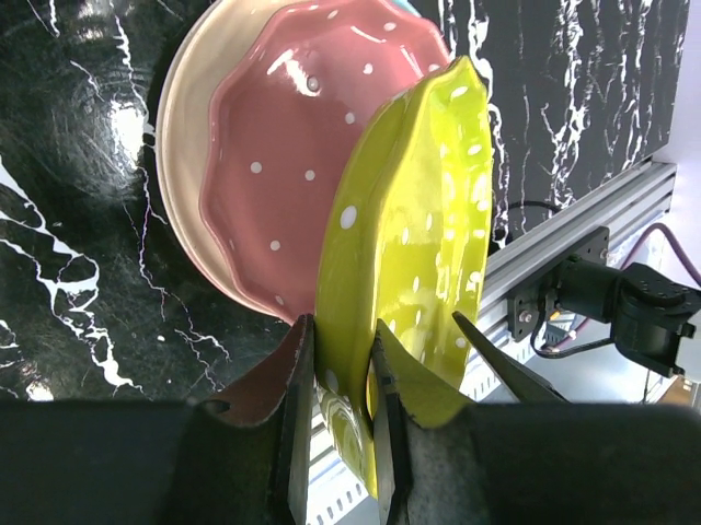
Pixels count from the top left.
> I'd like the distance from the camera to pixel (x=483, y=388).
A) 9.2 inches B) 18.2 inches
B
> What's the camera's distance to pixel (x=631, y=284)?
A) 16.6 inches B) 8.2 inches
A
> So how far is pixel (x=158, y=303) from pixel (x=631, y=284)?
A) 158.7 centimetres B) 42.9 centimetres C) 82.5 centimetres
B
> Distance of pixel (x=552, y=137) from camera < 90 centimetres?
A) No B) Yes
B
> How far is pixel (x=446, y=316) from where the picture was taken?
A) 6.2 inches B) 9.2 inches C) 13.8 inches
B
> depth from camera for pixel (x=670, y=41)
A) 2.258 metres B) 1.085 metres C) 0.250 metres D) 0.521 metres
D
